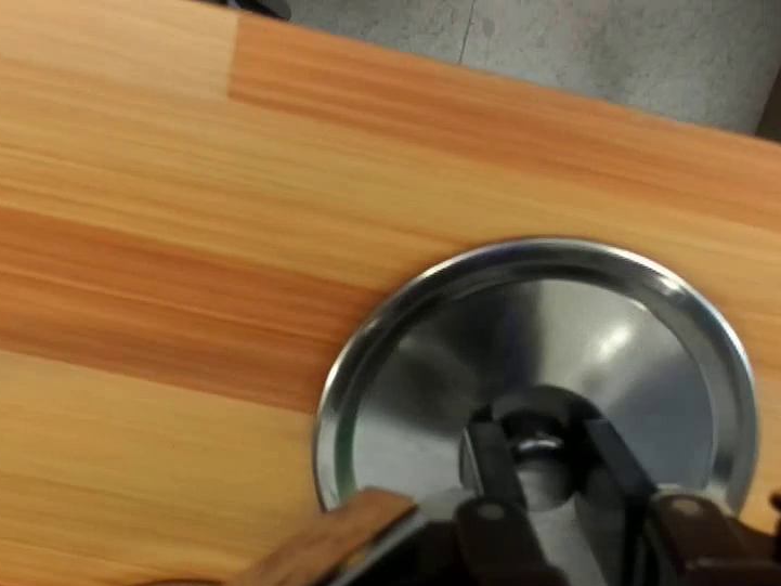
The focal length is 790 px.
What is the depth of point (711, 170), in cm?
15.9
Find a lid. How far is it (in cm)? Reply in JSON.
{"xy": [539, 312], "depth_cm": 16.8}
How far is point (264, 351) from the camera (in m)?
0.171
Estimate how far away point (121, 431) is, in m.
0.177
